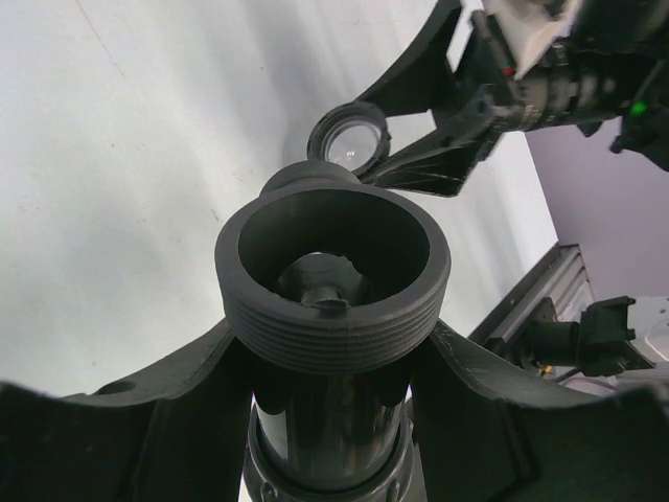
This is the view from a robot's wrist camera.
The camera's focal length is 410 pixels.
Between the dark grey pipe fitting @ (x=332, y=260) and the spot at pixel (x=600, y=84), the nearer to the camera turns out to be the dark grey pipe fitting @ (x=332, y=260).
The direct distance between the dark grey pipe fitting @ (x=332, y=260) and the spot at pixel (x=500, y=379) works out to 2.4 inches.
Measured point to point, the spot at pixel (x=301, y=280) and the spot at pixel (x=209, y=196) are 8.3 inches apart.
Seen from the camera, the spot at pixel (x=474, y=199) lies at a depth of 22.4 inches.
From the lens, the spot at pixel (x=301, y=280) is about 4.7 inches away.
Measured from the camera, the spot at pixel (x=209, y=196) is 12.0 inches away.
